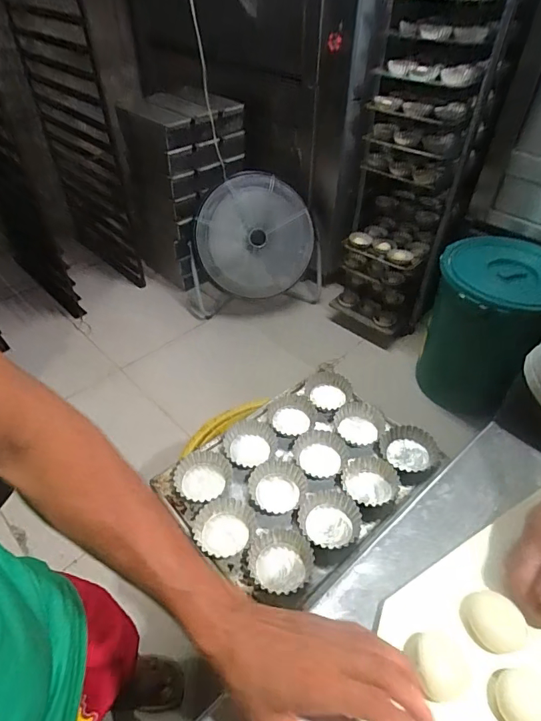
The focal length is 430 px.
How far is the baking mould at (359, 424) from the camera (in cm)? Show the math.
Edge pixels: (333, 424), (385, 424)
True span ≈ 10.6 cm
Span in the image = 385 - 333 = 52 px
Distance from the camera = focal length · true span / span in the image = 430 · 10.6 / 52 = 87.7 cm
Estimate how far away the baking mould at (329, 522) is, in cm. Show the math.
Edge pixels: (297, 519), (361, 519)
True span ≈ 10.8 cm
Span in the image = 361 - 297 = 64 px
Distance from the camera = focal length · true span / span in the image = 430 · 10.8 / 64 = 72.6 cm
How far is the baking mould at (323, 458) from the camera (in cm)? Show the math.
Edge pixels: (293, 454), (347, 454)
True span ≈ 10.3 cm
Span in the image = 347 - 293 = 54 px
Distance from the camera = focal length · true span / span in the image = 430 · 10.3 / 54 = 82.0 cm
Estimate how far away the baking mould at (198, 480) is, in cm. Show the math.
Edge pixels: (172, 475), (231, 475)
True span ≈ 10.8 cm
Span in the image = 231 - 172 = 59 px
Distance from the camera = focal length · true span / span in the image = 430 · 10.8 / 59 = 78.7 cm
